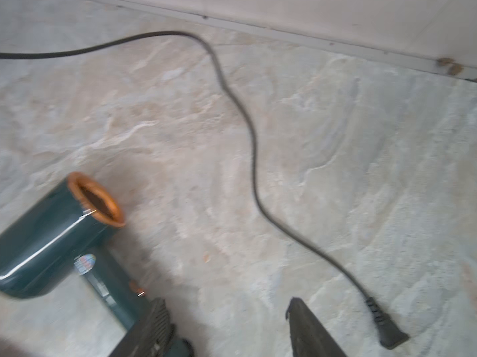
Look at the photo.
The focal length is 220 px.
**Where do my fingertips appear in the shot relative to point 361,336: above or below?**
above

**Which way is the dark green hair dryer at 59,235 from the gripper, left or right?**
left

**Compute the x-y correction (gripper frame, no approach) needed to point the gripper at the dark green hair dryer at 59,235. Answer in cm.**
15.9 centimetres left, 5.0 centimetres down

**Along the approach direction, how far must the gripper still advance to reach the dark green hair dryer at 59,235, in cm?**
10.4 centimetres

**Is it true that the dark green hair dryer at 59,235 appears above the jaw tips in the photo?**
yes

